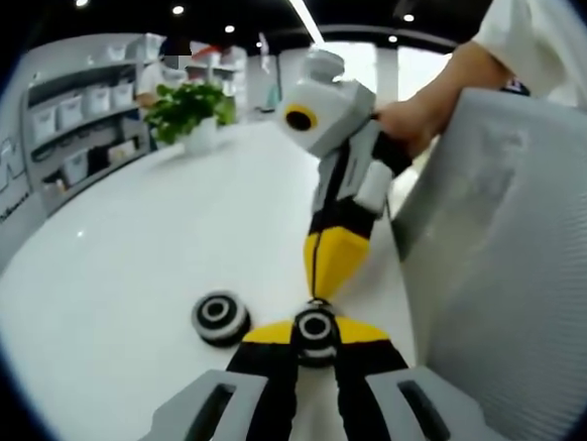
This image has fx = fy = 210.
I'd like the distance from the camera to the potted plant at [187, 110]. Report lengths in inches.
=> 23.7 inches
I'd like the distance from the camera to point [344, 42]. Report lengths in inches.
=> 138.4 inches
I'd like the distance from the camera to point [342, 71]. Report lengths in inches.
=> 5.4 inches
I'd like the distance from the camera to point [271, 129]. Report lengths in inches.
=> 44.2 inches
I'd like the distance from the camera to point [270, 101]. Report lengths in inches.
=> 73.0 inches
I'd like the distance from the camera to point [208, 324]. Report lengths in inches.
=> 4.9 inches
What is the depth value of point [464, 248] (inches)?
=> 5.6 inches
